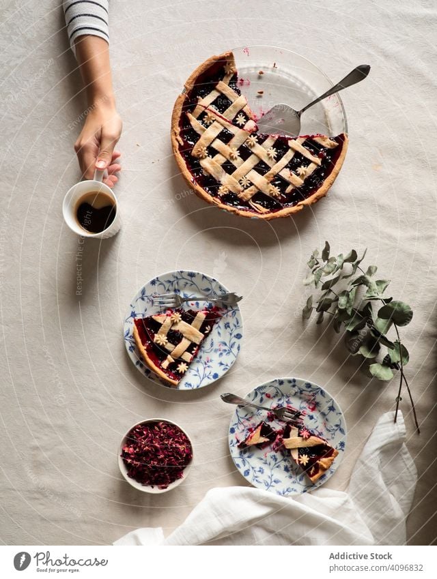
Input: Measure the silver fork near 180,300 for me, longest side.
Output: 14 centimeters
Input: Determine the physical width of the blue floral patterned plate near 209,348.
Output: 19 centimeters
Input: I want to know how far the white ceramic cup is from the camera.
Output: 119 centimeters
